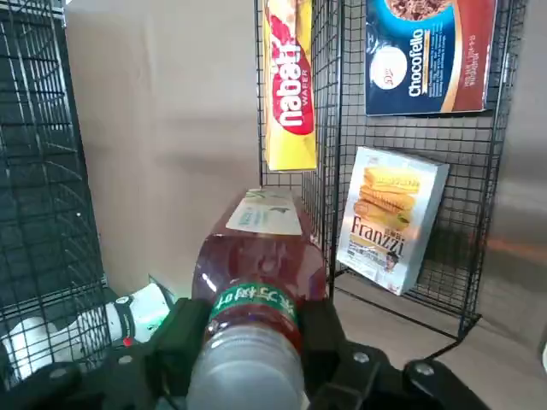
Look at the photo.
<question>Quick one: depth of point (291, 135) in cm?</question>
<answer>Approximately 24.1 cm.</answer>
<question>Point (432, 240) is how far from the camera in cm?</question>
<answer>Approximately 39.6 cm.</answer>
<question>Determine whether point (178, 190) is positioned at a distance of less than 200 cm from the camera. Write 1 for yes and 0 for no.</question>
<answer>1</answer>
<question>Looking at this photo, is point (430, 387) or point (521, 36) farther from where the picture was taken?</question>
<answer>Point (521, 36).</answer>
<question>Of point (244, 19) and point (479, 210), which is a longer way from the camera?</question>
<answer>Point (244, 19).</answer>
